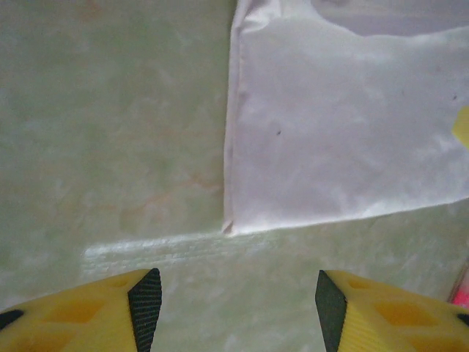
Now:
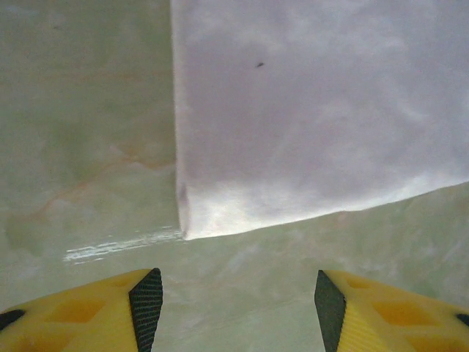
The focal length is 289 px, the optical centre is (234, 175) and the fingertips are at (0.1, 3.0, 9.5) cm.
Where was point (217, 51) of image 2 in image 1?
[254, 125]
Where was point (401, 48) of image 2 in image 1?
[363, 122]
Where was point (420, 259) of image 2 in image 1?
[383, 265]
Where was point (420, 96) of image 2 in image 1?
[377, 151]
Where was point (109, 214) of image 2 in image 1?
[178, 214]
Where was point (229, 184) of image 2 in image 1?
[258, 201]
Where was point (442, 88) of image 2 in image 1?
[393, 147]
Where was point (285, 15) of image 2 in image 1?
[293, 106]
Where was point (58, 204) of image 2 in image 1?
[151, 205]
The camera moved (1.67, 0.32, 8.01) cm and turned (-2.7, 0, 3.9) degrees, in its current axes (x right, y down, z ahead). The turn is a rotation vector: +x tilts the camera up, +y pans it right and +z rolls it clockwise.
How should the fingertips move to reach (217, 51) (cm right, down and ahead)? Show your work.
In image 1: (254, 125)
Lens distortion: small
Without the rotation = (254, 125) rotated by (2.7, 0, -3.9) degrees = (250, 110)
Disparity in y = 110 - 51 = 59 px
Pixels from centre = 110 - 175 = -65 px
Depth = (focal length · move down - pixels from centre · move ahead) / disparity = (289 · 0.32 - (-65) · 8.01) / 59 = (92.48 - (-520.65)) / 59 = 613.13 / 59 = 10.4 cm
Right of the camera = (x - centre x) · depth / focal length = (217 - 234) · 10.4 / 289 = -0.6 cm
Down from the camera = (y - centre y) · depth / focal length = (51 - 175) · 10.4 / 289 = -4.5 cm
Offset = (right, down, depth) - fingertips = (-0.6, -4.5, 10.4) - (0.1, 3.0, 9.5) = (-0.7, -7.5, 0.9) cm
Would the fingertips close on that exact spot? no
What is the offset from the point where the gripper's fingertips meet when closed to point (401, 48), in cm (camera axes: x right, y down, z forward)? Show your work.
In image 1: (363, 122)
Lens distortion: small
Without the rotation = (363, 122) rotated by (2.7, 0, -3.9) degrees = (360, 99)
Disparity in y = 99 - 48 = 51 px
Pixels from centre = 99 - 175 = -76 px
Depth = (focal length · move down - pixels from centre · move ahead) / disparity = (289 · 0.32 - (-76) · 8.01) / 51 = (92.48 - (-608.76)) / 51 = 701.24 / 51 = 13.7 cm
Right of the camera ≈ 8.0 cm
Down from the camera ≈ -6.2 cm
Offset = (right, down, depth) - fingertips = (8.0, -6.2, 13.7) - (0.1, 3.0, 9.5) = (7.9, -9.2, 4.2) cm
Would the fingertips close on that exact spot? no
